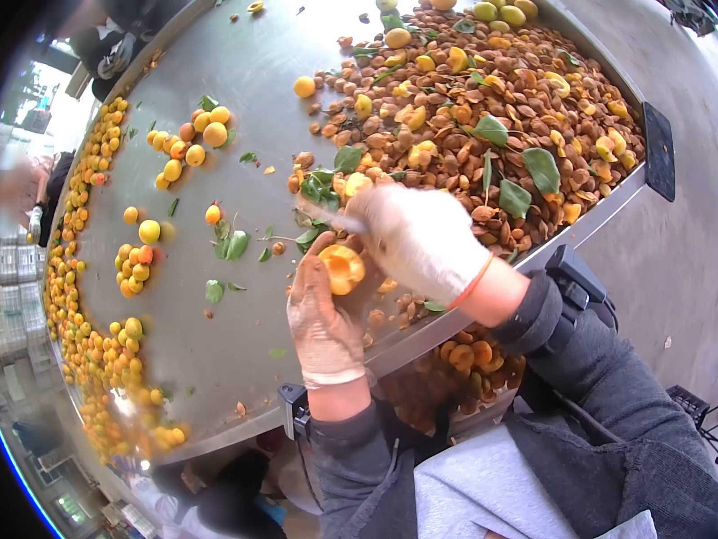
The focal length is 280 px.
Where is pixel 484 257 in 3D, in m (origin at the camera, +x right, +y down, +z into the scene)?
(0.106, -0.011, 0.219)

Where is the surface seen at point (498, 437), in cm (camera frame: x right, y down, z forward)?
(15.6, 19.6, 24.6)

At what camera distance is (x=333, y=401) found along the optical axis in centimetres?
24.2

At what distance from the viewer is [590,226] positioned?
25.1 cm

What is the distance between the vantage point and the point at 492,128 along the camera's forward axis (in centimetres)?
26.0

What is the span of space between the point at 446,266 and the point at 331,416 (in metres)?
0.181

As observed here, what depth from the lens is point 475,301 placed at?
0.207 metres

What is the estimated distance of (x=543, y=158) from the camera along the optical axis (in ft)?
0.788

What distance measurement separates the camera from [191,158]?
38.7 cm

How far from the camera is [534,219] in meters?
0.284

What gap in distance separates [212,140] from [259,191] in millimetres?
137

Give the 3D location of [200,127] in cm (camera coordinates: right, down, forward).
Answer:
(-28.6, -24.7, 38.2)

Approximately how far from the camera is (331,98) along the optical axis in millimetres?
364

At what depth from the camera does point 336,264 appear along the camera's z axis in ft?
0.846
